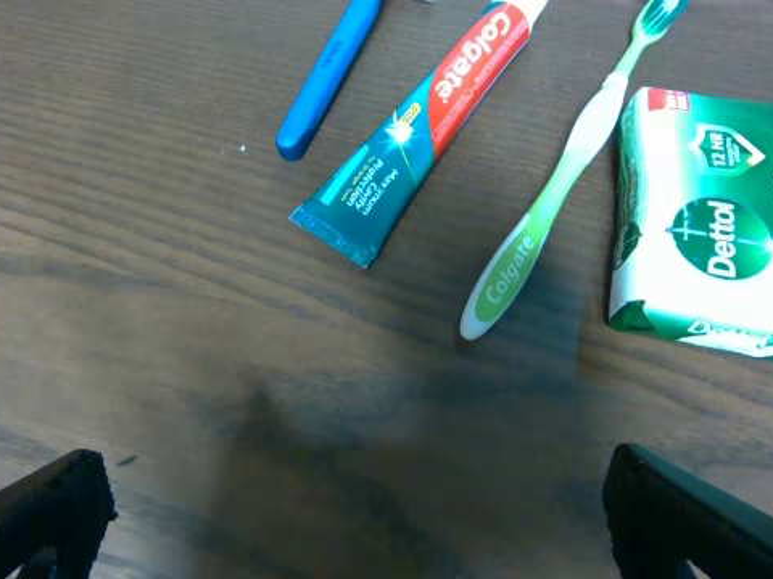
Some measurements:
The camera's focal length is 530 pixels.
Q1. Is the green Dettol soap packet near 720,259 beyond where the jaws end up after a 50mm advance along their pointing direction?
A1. Yes

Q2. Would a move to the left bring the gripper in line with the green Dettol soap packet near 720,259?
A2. No

